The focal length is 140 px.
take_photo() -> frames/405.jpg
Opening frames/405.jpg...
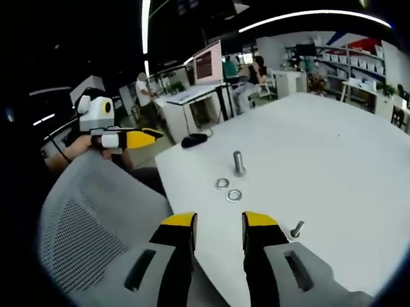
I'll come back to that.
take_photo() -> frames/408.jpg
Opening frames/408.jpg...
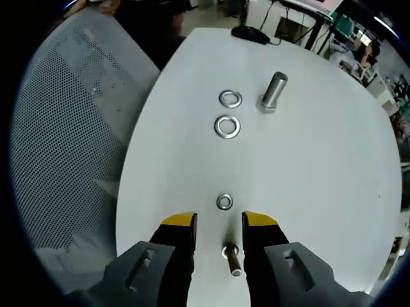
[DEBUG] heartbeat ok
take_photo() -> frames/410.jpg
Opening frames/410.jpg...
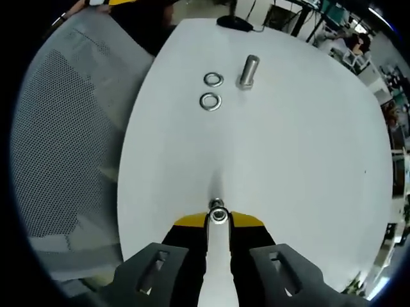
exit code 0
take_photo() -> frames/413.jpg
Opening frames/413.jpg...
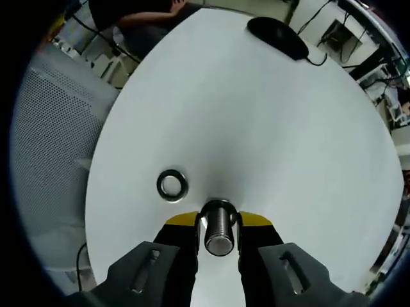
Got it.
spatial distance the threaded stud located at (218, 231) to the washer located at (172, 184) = 8.1 centimeters
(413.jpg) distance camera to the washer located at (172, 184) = 14.0 centimeters
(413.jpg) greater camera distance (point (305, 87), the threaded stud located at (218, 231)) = Point (305, 87)
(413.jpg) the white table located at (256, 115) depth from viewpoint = 14.3 centimeters
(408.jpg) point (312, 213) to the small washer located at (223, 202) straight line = 13.4 centimeters
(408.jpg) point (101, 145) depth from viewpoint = 15.1 centimeters
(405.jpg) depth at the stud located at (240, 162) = 32.4 centimeters
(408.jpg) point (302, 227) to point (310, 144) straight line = 12.7 centimeters
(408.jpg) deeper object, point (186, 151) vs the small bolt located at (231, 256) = Point (186, 151)
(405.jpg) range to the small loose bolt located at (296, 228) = 15.7 centimeters
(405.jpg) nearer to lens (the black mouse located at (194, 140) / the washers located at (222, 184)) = The washers
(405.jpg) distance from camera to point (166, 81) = 361.3 centimeters
